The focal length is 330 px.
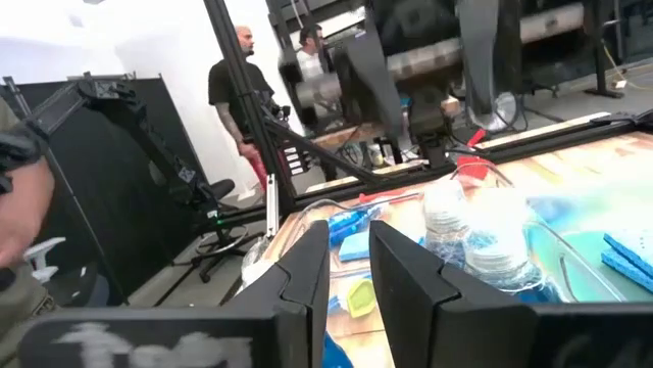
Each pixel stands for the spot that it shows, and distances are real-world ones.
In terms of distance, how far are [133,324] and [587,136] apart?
824mm

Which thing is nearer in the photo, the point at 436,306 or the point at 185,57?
the point at 436,306

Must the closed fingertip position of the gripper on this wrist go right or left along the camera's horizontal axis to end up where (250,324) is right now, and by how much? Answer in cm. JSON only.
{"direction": "left", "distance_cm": 1.8}

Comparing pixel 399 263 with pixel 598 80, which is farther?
pixel 598 80

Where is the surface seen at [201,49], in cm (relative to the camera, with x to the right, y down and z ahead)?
(-134.3, -145.9, 356.2)

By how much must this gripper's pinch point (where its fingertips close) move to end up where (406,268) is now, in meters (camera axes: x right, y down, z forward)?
(0.008, 0.000, -0.034)

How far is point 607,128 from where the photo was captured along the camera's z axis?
0.644m

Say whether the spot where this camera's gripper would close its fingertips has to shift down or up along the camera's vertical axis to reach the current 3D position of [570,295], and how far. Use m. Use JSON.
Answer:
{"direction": "down", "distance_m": 0.087}

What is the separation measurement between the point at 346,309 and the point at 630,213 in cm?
36.8

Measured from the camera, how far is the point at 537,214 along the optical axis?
18.43 inches

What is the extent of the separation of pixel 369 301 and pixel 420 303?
0.348 m

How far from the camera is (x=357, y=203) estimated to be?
73.2cm

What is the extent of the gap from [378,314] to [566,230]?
26.1 centimetres

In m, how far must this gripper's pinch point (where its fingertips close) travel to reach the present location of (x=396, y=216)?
0.520

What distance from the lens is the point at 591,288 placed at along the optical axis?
1.028 feet

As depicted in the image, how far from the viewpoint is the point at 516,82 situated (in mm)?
181

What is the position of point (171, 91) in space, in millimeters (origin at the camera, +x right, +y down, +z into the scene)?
(-1703, -1032, 3649)

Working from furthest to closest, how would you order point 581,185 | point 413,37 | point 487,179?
point 487,179
point 581,185
point 413,37

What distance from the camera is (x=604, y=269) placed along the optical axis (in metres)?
0.334

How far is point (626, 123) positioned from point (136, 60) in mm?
4126

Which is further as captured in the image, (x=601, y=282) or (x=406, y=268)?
(x=601, y=282)

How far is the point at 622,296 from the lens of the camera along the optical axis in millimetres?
297

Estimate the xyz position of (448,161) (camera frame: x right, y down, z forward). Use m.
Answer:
(0.270, -0.053, 0.733)

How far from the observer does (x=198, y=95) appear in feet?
12.052

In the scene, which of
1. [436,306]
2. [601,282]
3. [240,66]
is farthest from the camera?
[240,66]

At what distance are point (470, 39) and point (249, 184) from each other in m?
3.860

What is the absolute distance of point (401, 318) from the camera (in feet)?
0.264
